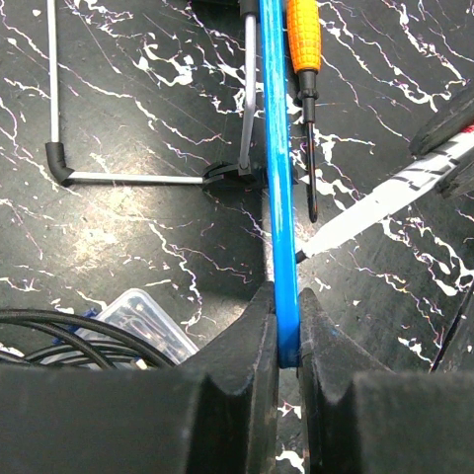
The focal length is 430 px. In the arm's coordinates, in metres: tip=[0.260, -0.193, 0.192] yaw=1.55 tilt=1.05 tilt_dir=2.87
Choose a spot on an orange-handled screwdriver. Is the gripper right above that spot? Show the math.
Orange-handled screwdriver: at (304, 22)
Spot straight below the gripper: (196, 292)
Offset right in the picture ≈ 0.073 m
Offset up in the picture ≈ 0.212 m
Picture right, in the arm's axes = (cos(yaw), sin(yaw)) = (cos(1.55), sin(1.55)) = (0.021, 1.000)
Picture up, in the arm's axes = (-sin(yaw), cos(yaw)) = (-1.000, 0.021)
Move = offset right · picture right + offset up · picture up = 0.073 · (0.021, 1.000) + 0.212 · (-1.000, 0.021) = (-0.210, 0.077) m
Goal = tip + move = (0.260, -0.193) + (-0.210, 0.077) = (0.050, -0.116) m
Length of the move = √((-0.210)² + 0.077²) = 0.224 m
Lined up (within 0.02 m)? 0.224 ≥ 0.02, so no
